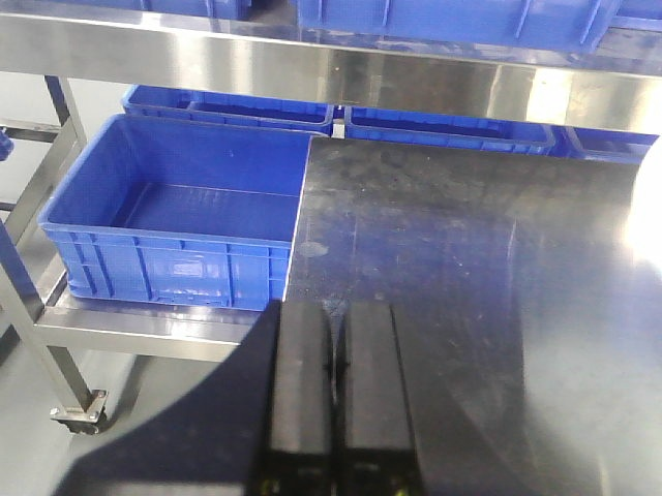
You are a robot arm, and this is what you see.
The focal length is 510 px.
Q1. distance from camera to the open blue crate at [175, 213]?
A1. 1.039 metres.

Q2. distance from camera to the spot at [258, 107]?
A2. 1.132 metres.

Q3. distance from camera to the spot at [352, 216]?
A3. 0.454 metres.

